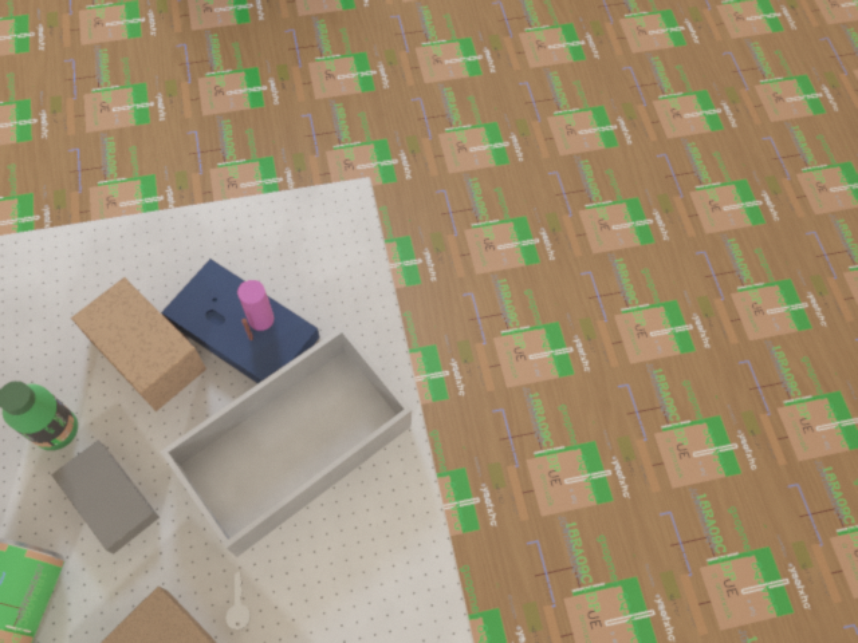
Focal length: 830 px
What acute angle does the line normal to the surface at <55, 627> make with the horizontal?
Roughly 90 deg
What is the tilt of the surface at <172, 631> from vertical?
Roughly 90 deg
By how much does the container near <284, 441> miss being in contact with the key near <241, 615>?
Roughly 0.6 inches
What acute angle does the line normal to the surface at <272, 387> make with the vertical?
Roughly 89 deg
